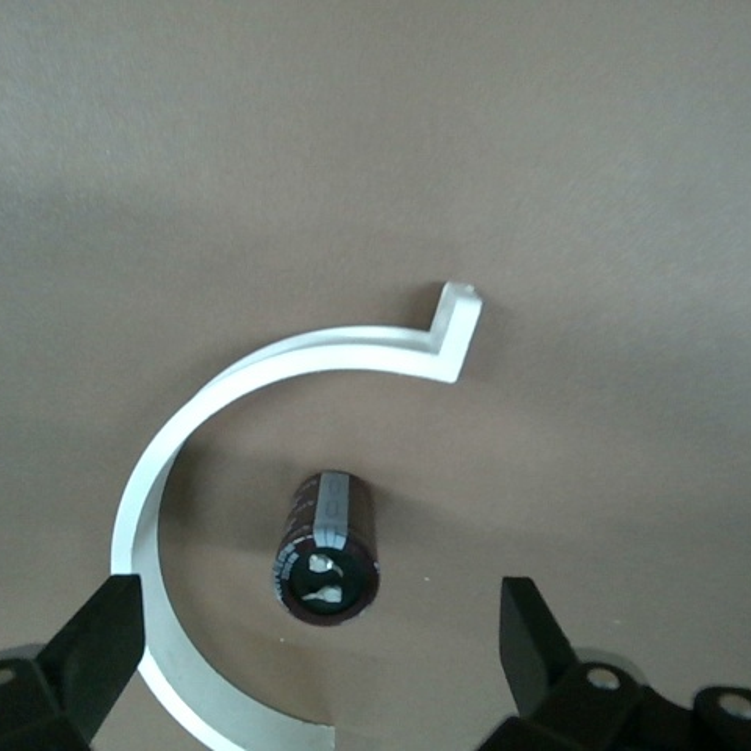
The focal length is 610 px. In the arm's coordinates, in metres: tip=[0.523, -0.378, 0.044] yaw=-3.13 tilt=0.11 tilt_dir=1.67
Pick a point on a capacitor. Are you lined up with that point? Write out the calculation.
Capacitor: pixel (324, 546)
Going straight down, the gripper lands at: (322, 607)
Offset right in the image ≈ 0.002 m
Offset up in the image ≈ 0.018 m
Image right, in the arm's axes = (cos(yaw), sin(yaw)) = (cos(-3.13), sin(-3.13)) = (-1.000, -0.012)
Image up, in the arm's axes = (-sin(yaw), cos(yaw)) = (0.012, -1.000)
Move = offset right × image right + offset up × image up = 0.002 × (-1.000, -0.012) + 0.018 × (0.012, -1.000) = (-0.002, -0.018) m
Goal = tip + move = (0.523, -0.378) + (-0.002, -0.018) = (0.521, -0.396) m
Length of the move = √((-0.002)² + (-0.018)²) = 0.018 m
Lined up (within 0.02 m)? 0.018 < 0.02, so yes
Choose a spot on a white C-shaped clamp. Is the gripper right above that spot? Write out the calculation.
White C-shaped clamp: pixel (229, 391)
Going straight down, the gripper lands at: (322, 607)
Offset right in the image ≈ -0.025 m
Offset up in the image ≈ 0.056 m
Image right, in the arm's axes = (cos(yaw), sin(yaw)) = (cos(-3.13), sin(-3.13)) = (-1.000, -0.012)
Image up, in the arm's axes = (-sin(yaw), cos(yaw)) = (0.012, -1.000)
Move = offset right × image right + offset up × image up = -0.025 × (-1.000, -0.012) + 0.056 × (0.012, -1.000) = (0.026, -0.056) m
Goal = tip + move = (0.523, -0.378) + (0.026, -0.056) = (0.549, -0.434) m
Length of the move = √(0.026² + (-0.056)²) = 0.062 m
Lined up (within 0.02 m)? 0.062 ≥ 0.02, so no
